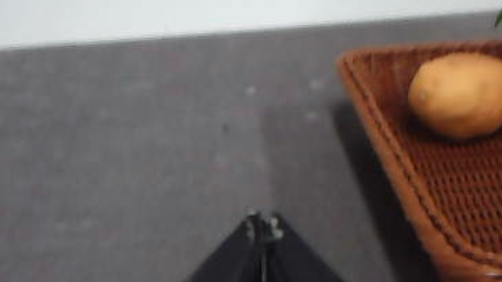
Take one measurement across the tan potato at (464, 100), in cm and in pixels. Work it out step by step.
Physical span ≈ 6.4 cm
Edges: (464, 53), (464, 138)
Apparent span = 138 − 53 = 85 px
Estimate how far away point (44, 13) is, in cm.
74.3
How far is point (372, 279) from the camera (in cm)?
34.7
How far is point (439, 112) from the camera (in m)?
0.435
